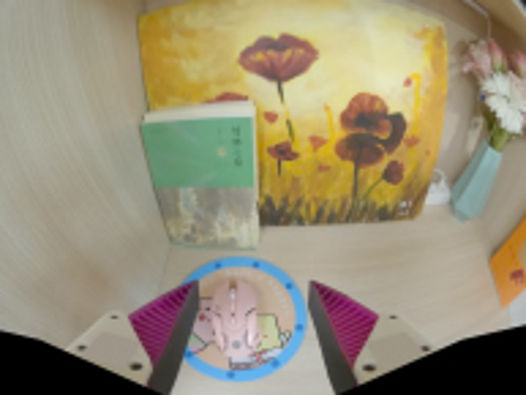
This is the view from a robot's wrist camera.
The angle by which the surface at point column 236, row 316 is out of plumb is 83 degrees.
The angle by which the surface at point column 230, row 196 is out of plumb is 13 degrees.
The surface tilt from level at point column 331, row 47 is 78 degrees.
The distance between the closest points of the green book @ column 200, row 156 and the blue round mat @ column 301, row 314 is 1.9 centimetres.
